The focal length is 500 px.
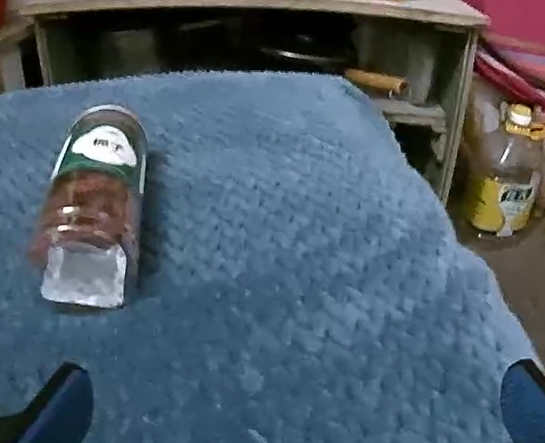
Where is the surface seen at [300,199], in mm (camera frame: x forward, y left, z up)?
(320, -18, 14)

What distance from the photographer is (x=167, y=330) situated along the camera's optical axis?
23.0cm

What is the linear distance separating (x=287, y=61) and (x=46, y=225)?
642 millimetres

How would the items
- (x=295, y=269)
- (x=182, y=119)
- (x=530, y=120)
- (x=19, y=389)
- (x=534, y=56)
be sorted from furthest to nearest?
1. (x=534, y=56)
2. (x=530, y=120)
3. (x=182, y=119)
4. (x=295, y=269)
5. (x=19, y=389)

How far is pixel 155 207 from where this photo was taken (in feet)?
1.032

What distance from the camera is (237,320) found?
23.6cm

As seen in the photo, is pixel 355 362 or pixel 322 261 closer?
pixel 355 362

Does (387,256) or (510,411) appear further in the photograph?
(387,256)

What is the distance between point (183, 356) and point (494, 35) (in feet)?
3.926

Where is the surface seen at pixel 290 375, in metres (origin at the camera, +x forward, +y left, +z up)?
(0.208, -0.007, -0.066)

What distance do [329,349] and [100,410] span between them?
0.105 m

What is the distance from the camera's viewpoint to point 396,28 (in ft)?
2.680

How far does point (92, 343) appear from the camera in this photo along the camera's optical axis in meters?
0.222

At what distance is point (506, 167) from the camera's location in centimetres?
102.4

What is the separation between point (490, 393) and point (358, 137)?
0.823 ft

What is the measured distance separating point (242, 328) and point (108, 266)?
0.073 metres

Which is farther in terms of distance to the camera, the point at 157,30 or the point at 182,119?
the point at 157,30

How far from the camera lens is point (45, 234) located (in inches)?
9.11

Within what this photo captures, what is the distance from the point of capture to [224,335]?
0.227 m

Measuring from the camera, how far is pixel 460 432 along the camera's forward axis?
0.576 feet

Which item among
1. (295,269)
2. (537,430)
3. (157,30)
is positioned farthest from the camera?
(157,30)

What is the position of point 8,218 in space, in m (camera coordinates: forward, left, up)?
(0.304, 0.179, 0.002)

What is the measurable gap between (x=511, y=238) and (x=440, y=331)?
999mm
